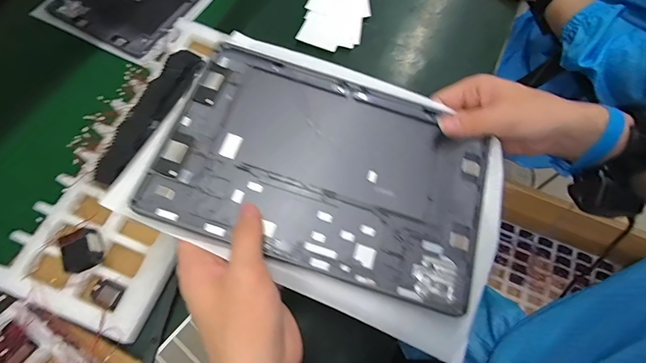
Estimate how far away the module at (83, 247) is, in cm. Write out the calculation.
Edge pixels: (61, 257), (103, 242)
Physical size ≈ 4.4 cm
Apparent size = √((103 - 61)² + (257 - 242)²) = 45 px
Focal length ≈ 370 px
Depth = focal length × physical size / apparent size = 370 × 4.4 / 45 = 36.2 cm
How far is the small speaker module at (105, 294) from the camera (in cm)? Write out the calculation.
Edge pixels: (92, 287), (119, 301)
Physical size ≈ 3.0 cm
Apparent size = √((119 - 92)² + (301 - 287)²) = 30 px
Depth = focal length × physical size / apparent size = 370 × 3.0 / 30 = 37.0 cm
